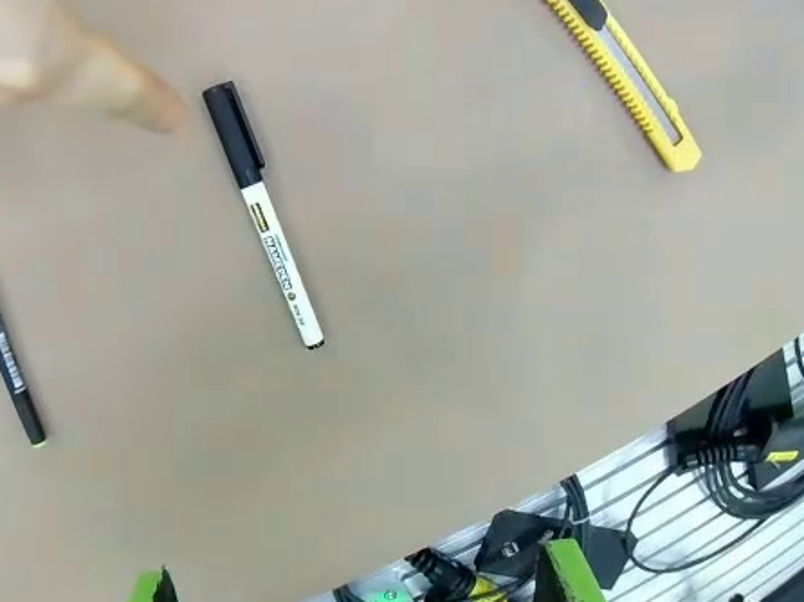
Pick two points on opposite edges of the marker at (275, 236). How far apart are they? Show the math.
Actual span ~ 13.8 cm
Edges: (216, 85), (318, 347)
Span in pixels = sqrt((318 - 216)**2 + (347 - 85)**2) = 281 px
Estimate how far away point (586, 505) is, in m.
0.505
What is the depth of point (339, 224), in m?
0.316
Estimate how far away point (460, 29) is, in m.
0.285
